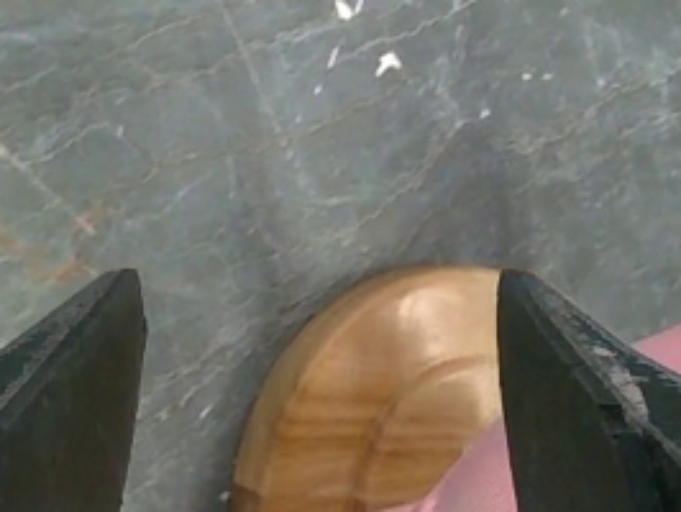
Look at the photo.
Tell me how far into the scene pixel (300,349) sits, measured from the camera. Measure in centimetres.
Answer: Approximately 31.9 cm.
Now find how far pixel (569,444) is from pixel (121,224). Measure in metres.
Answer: About 0.217 m apart.
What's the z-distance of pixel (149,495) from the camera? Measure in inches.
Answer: 12.1 in.
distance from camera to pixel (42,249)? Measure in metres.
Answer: 0.288 m or so.
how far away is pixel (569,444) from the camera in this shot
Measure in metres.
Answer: Looks like 0.105 m.
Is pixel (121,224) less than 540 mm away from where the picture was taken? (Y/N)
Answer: Y
